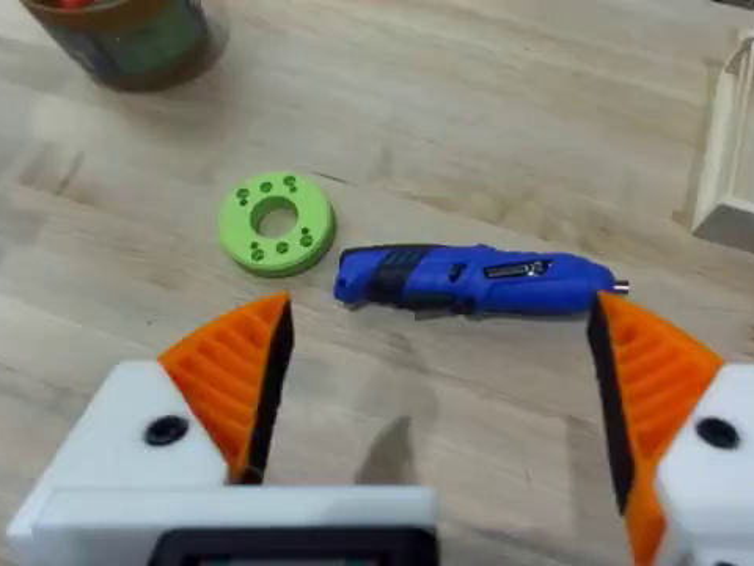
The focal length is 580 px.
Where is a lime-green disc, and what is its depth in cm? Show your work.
Position in the image: (280, 257)
Edges: (239, 262), (315, 185)
Size in pixels = √((315 − 239)² + (262 − 185)²) = 108 px
Real size ≈ 8.6 cm
Depth = focal length × real size ÷ size in pixels = 580 × 8.6 ÷ 108 = 46.2 cm
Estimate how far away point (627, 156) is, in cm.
50.5
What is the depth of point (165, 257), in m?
0.462
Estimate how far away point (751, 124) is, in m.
0.486
